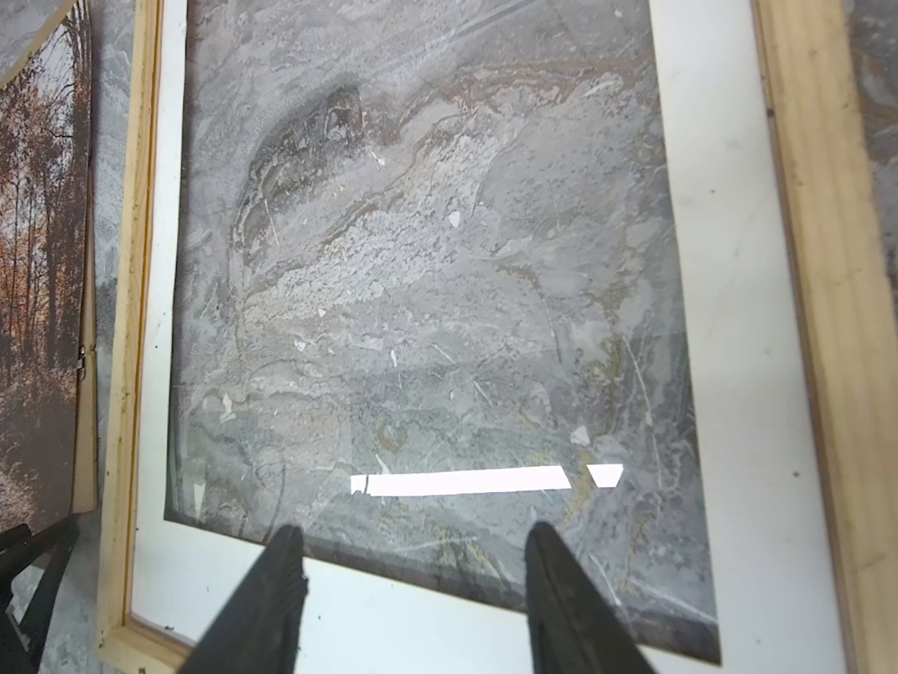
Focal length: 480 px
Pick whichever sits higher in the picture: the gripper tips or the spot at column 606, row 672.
The gripper tips.
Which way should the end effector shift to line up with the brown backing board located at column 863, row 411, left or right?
Right.
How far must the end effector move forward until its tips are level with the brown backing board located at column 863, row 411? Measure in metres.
About 0.022 metres.
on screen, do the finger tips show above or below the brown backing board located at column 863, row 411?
Below.
